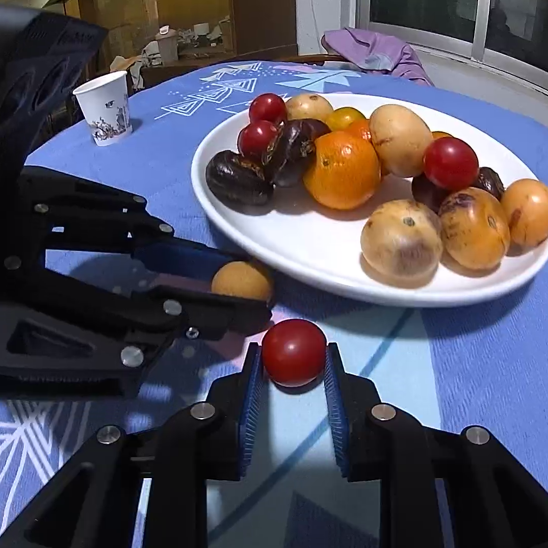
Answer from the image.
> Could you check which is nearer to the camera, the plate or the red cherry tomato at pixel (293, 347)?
the red cherry tomato
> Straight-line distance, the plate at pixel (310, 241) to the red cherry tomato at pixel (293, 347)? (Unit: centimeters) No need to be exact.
approx. 8 cm
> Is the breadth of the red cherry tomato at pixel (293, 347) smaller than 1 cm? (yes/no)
no
